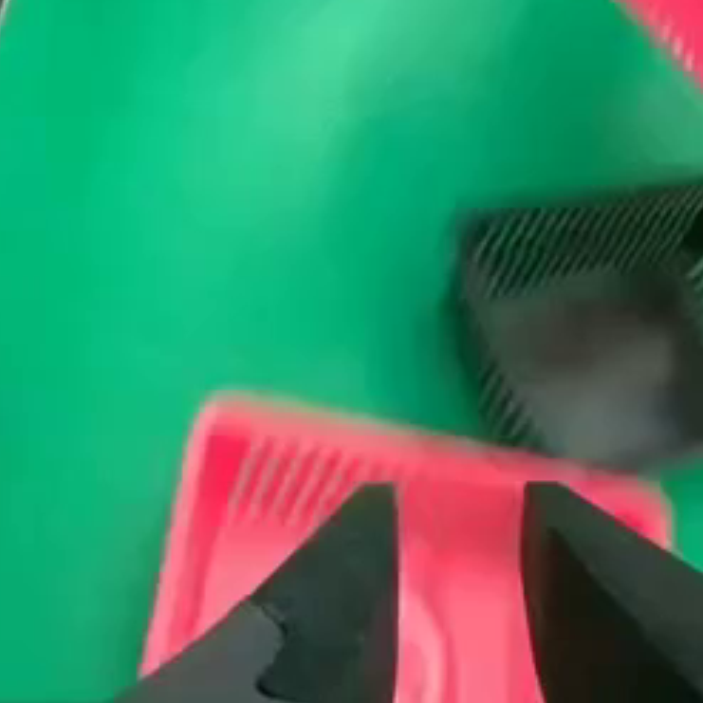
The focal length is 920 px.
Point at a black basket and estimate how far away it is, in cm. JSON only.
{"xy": [658, 342], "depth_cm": 39.7}
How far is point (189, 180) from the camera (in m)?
0.373
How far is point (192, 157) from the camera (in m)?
0.379
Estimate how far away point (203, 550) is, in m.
0.295
